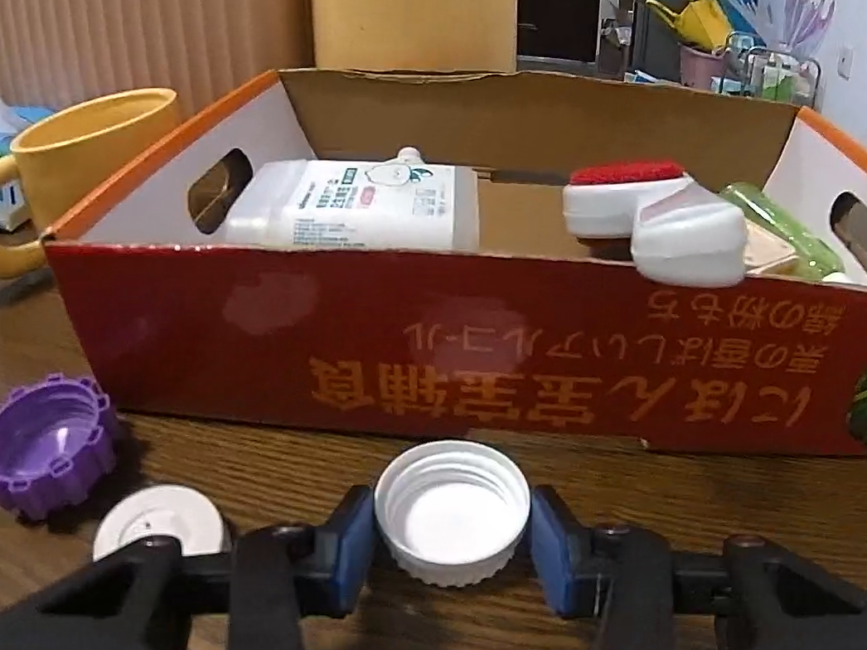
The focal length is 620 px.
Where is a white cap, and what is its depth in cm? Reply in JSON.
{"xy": [452, 503], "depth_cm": 14.9}
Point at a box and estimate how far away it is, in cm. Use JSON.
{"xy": [522, 335], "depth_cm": 16.5}
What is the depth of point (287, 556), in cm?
8.9
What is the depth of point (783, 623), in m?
0.064
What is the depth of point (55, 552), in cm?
15.6
